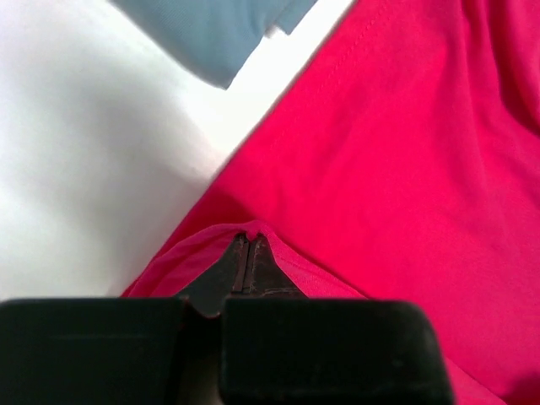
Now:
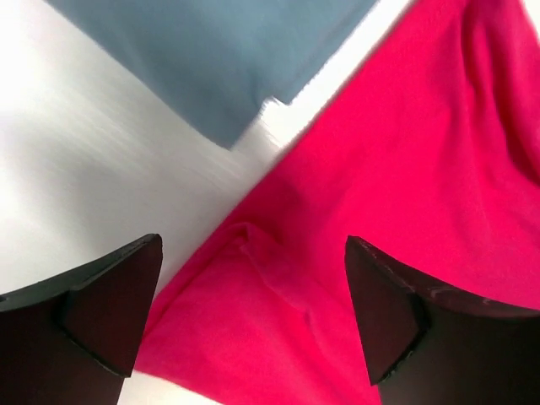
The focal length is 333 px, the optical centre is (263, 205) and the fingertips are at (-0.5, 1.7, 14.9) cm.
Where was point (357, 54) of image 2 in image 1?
out of view
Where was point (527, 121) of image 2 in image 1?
[522, 55]
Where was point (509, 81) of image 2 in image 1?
[504, 12]
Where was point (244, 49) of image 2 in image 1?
out of view
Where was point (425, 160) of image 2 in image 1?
[423, 101]
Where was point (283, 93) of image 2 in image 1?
[284, 16]
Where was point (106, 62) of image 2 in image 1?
out of view
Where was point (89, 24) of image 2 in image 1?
out of view
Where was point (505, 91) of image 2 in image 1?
[501, 23]
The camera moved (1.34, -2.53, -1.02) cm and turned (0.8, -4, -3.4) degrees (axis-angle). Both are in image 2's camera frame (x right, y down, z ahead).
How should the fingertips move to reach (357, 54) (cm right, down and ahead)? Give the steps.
In image 1: out of view, so can't triangulate
Depth by eye ≈ 16.9 cm
Right of the camera = (x - centre x) · depth / focal length = (357 - 263) · 16.9 / 333 = 4.8 cm
Down from the camera = (y - centre y) · depth / focal length = (54 - 205) · 16.9 / 333 = -7.7 cm
From the fingertips = (right, down, depth) - fingertips = (4.8, -7.7, 16.9) - (-0.5, 1.7, 14.9) = (5.3, -9.4, 2.0) cm
Between the fingers? no
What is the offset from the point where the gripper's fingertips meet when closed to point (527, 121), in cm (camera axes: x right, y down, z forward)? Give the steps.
In image 1: (522, 55)
Lens distortion: small
Corrected for the turn = (522, 55) rotated by (-0.8, 4, 3.4) degrees = (569, 69)
Disparity in y = 69 - 121 = -52 px
Pixels from centre = 69 - 205 = -136 px
Depth = (focal length · move down - pixels from centre · move ahead) / disparity = (333 · (-2.53) - (-136) · (-1.02)) / (-52) = (-842.49 - 138.72) / (-52) = -981.21 / (-52) = 18.9 cm
Right of the camera ≈ 15.2 cm
Down from the camera ≈ -4.9 cm
From the fingertips = (right, down, depth) - fingertips = (15.2, -4.9, 18.9) - (-0.5, 1.7, 14.9) = (15.7, -6.6, 4.0) cm
Between the fingers? no
